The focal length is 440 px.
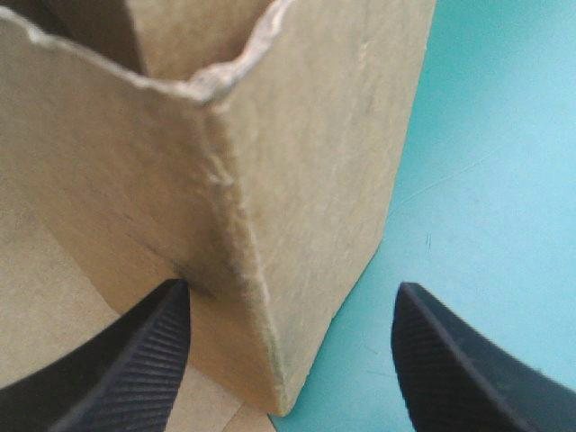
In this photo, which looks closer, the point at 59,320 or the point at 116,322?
the point at 116,322

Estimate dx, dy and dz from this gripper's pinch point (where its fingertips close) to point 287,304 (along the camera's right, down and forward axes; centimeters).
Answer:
(-0.1, 0.0, 0.6)

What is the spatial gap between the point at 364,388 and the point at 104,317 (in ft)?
0.455

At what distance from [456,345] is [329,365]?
0.133m

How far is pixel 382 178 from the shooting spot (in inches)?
6.98

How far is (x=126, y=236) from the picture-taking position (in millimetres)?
127

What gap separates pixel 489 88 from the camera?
284 mm

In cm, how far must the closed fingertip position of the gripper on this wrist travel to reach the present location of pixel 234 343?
3.3

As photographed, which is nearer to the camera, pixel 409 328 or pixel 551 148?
pixel 409 328

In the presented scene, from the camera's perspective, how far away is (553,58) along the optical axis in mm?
290

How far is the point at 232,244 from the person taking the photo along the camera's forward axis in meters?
0.090

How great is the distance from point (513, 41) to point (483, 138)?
8.4 centimetres

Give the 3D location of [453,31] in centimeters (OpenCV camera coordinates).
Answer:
(11.5, -11.4, 31.1)

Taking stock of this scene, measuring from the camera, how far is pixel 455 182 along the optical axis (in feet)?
0.834

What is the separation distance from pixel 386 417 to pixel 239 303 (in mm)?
122

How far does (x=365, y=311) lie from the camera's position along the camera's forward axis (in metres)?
0.220

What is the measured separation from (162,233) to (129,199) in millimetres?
11

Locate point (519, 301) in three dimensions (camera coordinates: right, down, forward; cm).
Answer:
(11.4, 5.2, 22.0)

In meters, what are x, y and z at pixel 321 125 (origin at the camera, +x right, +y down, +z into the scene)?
(0.008, -0.016, 0.099)

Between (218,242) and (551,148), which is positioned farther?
(551,148)

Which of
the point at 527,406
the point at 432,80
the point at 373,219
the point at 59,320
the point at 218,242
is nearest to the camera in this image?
the point at 527,406

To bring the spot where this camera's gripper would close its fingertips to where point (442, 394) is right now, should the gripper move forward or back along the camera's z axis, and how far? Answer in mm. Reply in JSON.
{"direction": "back", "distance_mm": 33}

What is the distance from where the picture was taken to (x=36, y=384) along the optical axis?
0.232 feet

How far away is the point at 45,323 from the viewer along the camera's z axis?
241 millimetres

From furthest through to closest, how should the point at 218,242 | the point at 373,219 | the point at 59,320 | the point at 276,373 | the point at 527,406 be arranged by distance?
the point at 59,320 → the point at 373,219 → the point at 276,373 → the point at 218,242 → the point at 527,406

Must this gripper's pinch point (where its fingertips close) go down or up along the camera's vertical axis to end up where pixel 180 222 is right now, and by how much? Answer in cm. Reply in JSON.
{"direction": "up", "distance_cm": 2.6}

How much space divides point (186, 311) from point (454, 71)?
0.250m
